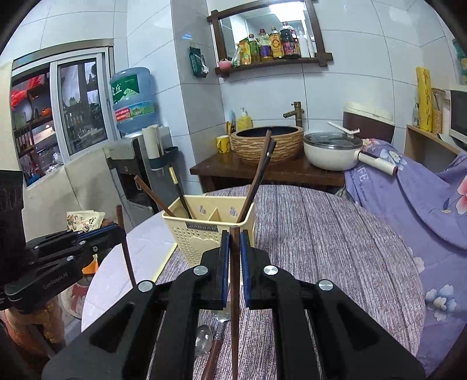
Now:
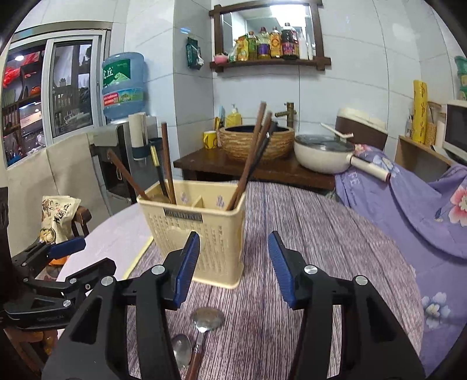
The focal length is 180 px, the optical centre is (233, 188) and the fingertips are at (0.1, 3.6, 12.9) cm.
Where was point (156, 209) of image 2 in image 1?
[179, 223]
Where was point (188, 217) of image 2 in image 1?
[206, 228]
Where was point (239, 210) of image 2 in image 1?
[248, 220]
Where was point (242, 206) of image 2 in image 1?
[251, 215]
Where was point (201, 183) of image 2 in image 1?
[216, 197]
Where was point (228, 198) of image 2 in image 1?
[239, 209]
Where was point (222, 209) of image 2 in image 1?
[233, 221]
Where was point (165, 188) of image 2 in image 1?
[185, 203]
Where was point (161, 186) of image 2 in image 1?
[181, 201]
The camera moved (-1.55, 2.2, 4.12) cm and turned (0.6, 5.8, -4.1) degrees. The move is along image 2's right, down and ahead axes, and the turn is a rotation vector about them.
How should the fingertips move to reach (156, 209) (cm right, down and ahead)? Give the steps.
In image 1: (179, 223)
Lens distortion: too large to triangulate
Depth ≈ 21.6 cm
Right of the camera ≈ -9.8 cm
Down from the camera ≈ 2.7 cm
From the fingertips = (right, down, depth) - fingertips = (-9.8, 2.7, 21.6) - (0.1, 3.6, 12.9) = (-9.9, -0.9, 8.7) cm
Between the fingers? no
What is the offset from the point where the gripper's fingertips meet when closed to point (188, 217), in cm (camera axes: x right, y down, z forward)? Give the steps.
In image 1: (206, 228)
Lens distortion: small
Without the rotation = (206, 228) rotated by (-0.6, -5.8, 4.1) degrees = (184, 228)
Parallax in y = 228 - 217 = 11 px
Pixels from centre = 228 - 188 = 40 px
Depth = (focal length · move down - pixels from centre · move ahead) / parallax = (180 · 2.2 - 40 · 4.12) / 11 = (396 - 164.8) / 11 = 231.2 / 11 = 21.0 cm
Right of the camera ≈ -5.4 cm
Down from the camera ≈ 3.5 cm
From the fingertips = (right, down, depth) - fingertips = (-5.4, 3.5, 21.0) - (0.1, 3.6, 12.9) = (-5.5, -0.1, 8.1) cm
Between the fingers? no
